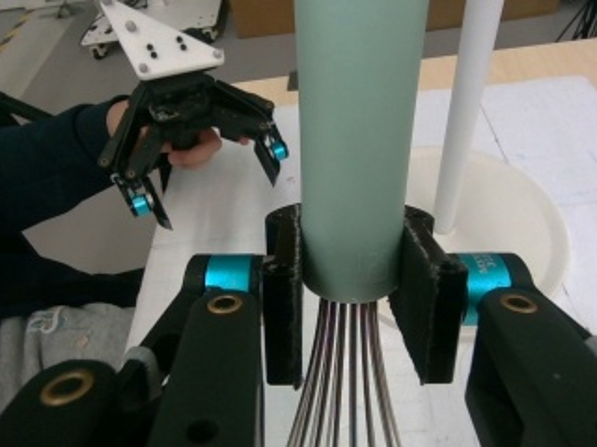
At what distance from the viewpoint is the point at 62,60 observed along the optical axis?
2070 mm

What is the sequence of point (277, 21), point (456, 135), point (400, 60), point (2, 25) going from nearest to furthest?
1. point (400, 60)
2. point (456, 135)
3. point (277, 21)
4. point (2, 25)

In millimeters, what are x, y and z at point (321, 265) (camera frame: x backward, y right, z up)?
(-93, 5, -10)

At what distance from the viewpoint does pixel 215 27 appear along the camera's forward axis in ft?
6.283

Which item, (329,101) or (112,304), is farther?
(112,304)

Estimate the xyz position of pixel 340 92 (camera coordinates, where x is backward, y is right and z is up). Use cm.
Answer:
(-7.5, 0.8, 2.4)

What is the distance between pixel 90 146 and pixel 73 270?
251 millimetres

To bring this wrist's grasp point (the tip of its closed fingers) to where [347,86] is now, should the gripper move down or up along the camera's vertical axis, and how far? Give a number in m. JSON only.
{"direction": "up", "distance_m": 0.032}

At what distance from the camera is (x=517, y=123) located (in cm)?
44.9

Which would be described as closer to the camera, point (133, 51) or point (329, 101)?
point (329, 101)

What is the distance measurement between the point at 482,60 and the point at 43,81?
7.448 feet

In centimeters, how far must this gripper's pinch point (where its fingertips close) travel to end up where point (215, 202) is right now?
34.5

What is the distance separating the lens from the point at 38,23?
239.1 cm

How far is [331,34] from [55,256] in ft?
4.809

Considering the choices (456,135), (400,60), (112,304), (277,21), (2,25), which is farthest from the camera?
(2,25)

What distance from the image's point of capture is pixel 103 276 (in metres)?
0.634

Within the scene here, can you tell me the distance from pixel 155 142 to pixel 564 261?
346 millimetres

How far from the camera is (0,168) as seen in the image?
18.30 inches

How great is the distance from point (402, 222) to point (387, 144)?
21mm

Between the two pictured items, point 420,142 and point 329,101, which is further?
point 420,142

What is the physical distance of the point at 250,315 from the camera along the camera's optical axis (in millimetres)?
65

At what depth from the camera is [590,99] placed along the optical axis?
45.7 centimetres

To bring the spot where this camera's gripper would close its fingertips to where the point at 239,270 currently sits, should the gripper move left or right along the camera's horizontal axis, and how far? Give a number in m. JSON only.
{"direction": "left", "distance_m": 0.022}

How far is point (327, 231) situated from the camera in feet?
0.291

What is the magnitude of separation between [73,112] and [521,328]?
19.02 inches

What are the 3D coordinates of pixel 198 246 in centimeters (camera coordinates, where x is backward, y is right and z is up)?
(-40.8, -10.0, -2.3)

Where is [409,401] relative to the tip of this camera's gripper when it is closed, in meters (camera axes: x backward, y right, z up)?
(-0.178, 0.070, -0.122)
